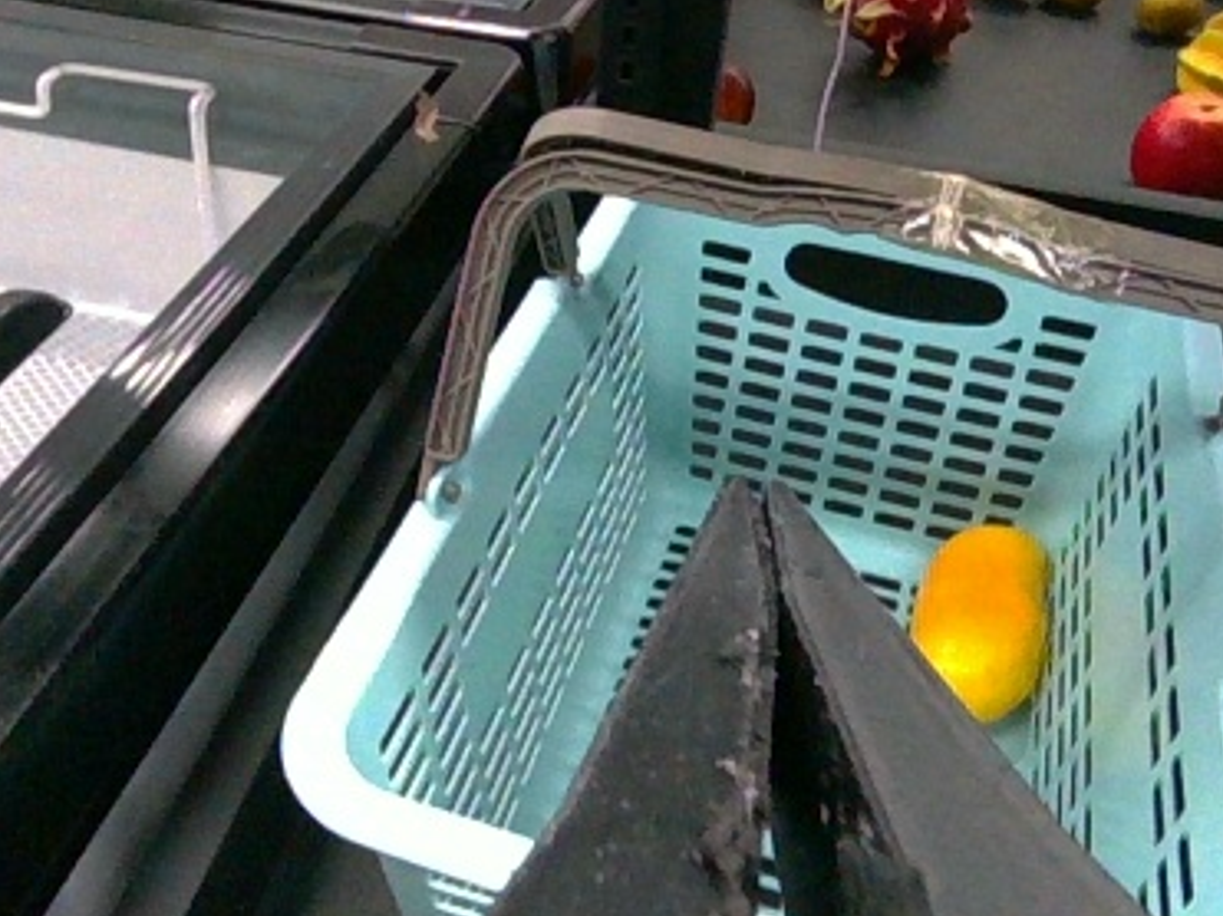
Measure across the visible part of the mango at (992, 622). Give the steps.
True size ≈ 6.3 cm
Endpoints: (912, 613), (1050, 629)
Size in pixels = √((1050 − 912)² + (629 − 613)²) = 139 px
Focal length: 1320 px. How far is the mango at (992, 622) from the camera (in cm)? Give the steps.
Depth = focal length × true size / size in pixels = 1320 × 6.3 / 139 = 59.8 cm
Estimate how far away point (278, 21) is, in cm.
87.6
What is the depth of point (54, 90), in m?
0.881
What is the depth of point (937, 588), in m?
0.636
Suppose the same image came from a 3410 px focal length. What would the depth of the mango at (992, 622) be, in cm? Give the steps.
Depth = focal length × true size / size in pixels = 3410 × 6.3 / 139 = 154.6 cm
